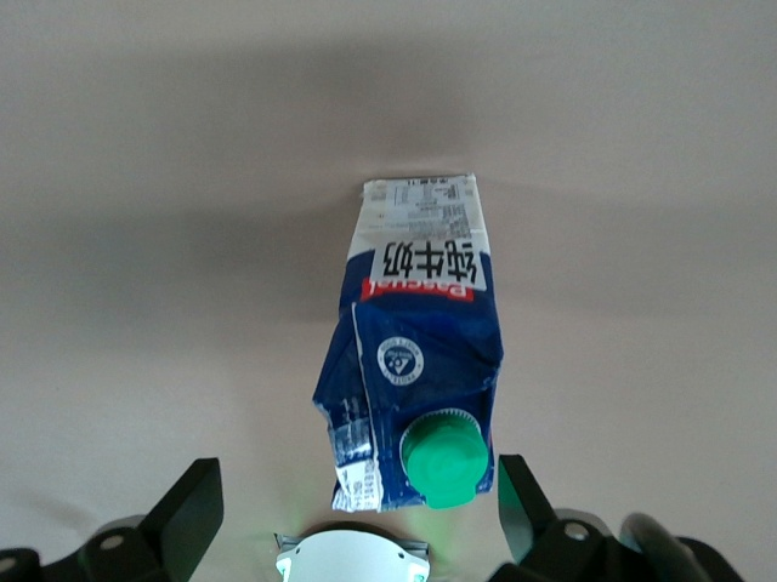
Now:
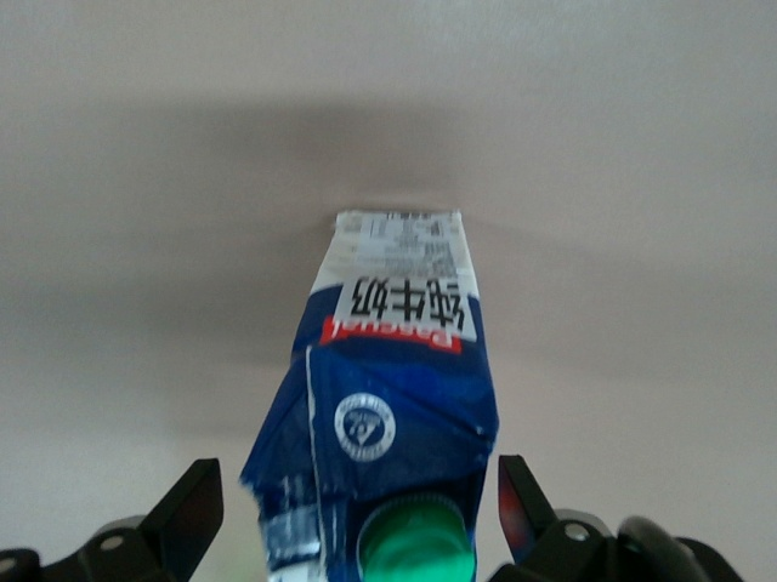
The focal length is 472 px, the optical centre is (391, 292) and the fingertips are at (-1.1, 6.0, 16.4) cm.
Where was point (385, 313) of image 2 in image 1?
[411, 272]
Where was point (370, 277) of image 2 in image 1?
[397, 241]
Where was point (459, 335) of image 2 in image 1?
[472, 286]
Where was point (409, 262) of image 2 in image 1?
[430, 225]
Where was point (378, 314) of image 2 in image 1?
[405, 273]
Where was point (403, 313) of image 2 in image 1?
[426, 271]
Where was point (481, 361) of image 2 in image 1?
[489, 306]
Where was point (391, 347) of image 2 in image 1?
[417, 299]
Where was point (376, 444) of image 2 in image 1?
[409, 373]
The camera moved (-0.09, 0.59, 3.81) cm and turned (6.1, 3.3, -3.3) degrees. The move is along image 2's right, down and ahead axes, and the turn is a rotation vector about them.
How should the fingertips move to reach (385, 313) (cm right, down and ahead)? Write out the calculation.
Match in image 1: (411, 272)
Lens distortion: small
With the camera's turn undone = (411, 272) rotated by (-6.1, -3.3, 3.3) degrees = (383, 323)
Parallax in y = 323 - 313 = 10 px
Pixels from centre = 323 - 292 = 31 px
Depth = (focal length * move down - pixels from centre * move ahead) / parallax = (472 * 0.59 - 31 * 3.81) / 10 = (278.48 - 118.11) / 10 = 160.37 / 10 = 16.0 cm
Right of the camera = (x - centre x) * depth / focal length = (385 - 391) * 16.0 / 472 = -0.2 cm
Down from the camera = (y - centre y) * depth / focal length = (313 - 292) * 16.0 / 472 = 0.7 cm
Offset = (right, down, depth) - fingertips = (-0.2, 0.7, 16.0) - (-1.1, 6.0, 16.4) = (0.9, -5.3, -0.4) cm
If I closed now, would that point be between the fingertips? no
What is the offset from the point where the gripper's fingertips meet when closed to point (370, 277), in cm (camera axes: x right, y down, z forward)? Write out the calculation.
Match in image 1: (397, 241)
Lens distortion: small
With the camera's turn undone = (397, 241) rotated by (-6.1, -3.3, 3.3) degrees = (371, 291)
Parallax in y = 291 - 277 = 14 px
Pixels from centre = 291 - 292 = -1 px
Depth = (focal length * move down - pixels from centre * move ahead) / parallax = (472 * 0.59 - (-1) * 3.81) / 14 = (278.48 - (-3.81)) / 14 = 282.29 / 14 = 20.2 cm
Right of the camera = (x - centre x) * depth / focal length = (370 - 391) * 20.2 / 472 = -0.9 cm
Down from the camera = (y - centre y) * depth / focal length = (277 - 292) * 20.2 / 472 = -0.6 cm
Offset = (right, down, depth) - fingertips = (-0.9, -0.6, 20.2) - (-1.1, 6.0, 16.4) = (0.2, -6.6, 3.8) cm
If I closed now, would that point be between the fingertips? no
